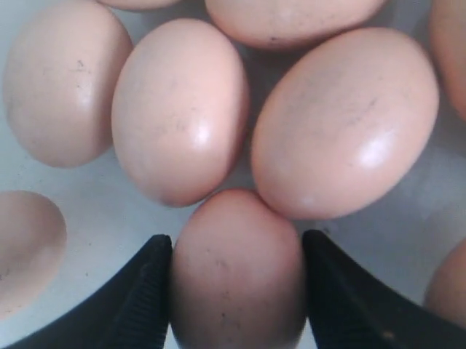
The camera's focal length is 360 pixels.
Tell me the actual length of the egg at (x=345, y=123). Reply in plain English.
At full length, the egg at (x=345, y=123) measures close to 5.3 cm.
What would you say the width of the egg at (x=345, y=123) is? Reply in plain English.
The width across the egg at (x=345, y=123) works out to 3.8 cm.
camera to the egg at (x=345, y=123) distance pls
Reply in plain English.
Along the camera's viewing axis, the egg at (x=345, y=123) is 8.0 cm out.
